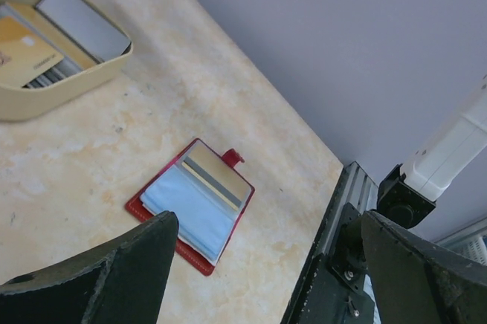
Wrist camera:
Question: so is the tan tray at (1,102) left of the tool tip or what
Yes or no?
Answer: Yes.

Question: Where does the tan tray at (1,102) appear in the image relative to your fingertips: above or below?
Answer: Above.

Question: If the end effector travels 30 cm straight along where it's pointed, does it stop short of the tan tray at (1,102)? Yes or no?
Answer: No.

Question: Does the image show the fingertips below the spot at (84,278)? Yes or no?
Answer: No.

